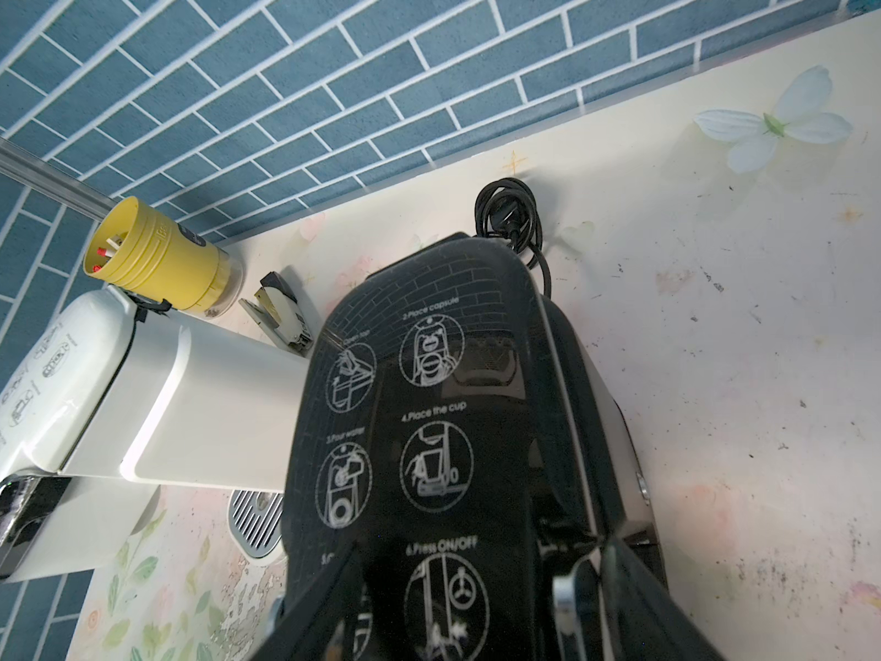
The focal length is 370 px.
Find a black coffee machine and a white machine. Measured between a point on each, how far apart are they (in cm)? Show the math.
Black coffee machine: pixel (468, 521), depth ≈ 8.8 cm
White machine: pixel (142, 397), depth ≈ 24.6 cm
Gap across the image ≈ 21.8 cm
Depth gap = 24.6 - 8.8 = 15.8 cm
Distance = √(gap across the image² + depth gap²) = √(21.8² + 15.8²) = 26.9 cm
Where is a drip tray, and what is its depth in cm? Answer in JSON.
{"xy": [255, 508], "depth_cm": 41.0}
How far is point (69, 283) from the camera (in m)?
0.589
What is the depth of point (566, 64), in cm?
42.4
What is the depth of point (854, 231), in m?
0.285
